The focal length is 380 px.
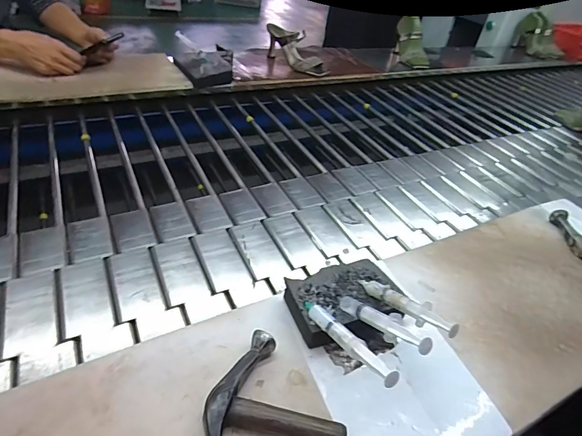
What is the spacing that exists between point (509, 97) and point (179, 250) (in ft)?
4.38

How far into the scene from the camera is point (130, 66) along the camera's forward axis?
3.322 ft

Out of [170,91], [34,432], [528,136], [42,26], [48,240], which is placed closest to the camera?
[34,432]

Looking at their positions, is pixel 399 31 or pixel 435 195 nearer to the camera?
pixel 435 195

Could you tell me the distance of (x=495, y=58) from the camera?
1857mm

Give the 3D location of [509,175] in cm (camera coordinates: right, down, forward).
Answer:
(52.9, -10.2, 91.4)

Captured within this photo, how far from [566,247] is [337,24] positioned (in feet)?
5.00

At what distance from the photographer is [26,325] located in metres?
0.47

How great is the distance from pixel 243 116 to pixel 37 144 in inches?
21.47

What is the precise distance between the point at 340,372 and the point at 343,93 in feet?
3.20

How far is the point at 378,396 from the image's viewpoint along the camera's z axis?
0.40 meters

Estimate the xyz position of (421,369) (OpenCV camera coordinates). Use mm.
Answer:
(148, 172, 429)

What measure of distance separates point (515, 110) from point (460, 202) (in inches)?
28.76

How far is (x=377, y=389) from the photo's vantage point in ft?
1.33

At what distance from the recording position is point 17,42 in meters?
0.89

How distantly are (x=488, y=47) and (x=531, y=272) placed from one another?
5.542ft

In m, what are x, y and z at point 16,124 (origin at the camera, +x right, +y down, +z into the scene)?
(-0.608, -0.206, 0.836)

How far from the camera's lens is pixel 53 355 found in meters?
0.44

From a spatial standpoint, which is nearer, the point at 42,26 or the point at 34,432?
the point at 34,432

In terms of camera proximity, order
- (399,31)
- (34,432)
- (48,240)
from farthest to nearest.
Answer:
(399,31)
(48,240)
(34,432)

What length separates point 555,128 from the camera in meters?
1.18

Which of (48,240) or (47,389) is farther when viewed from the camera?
(48,240)

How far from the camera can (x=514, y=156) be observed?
991mm
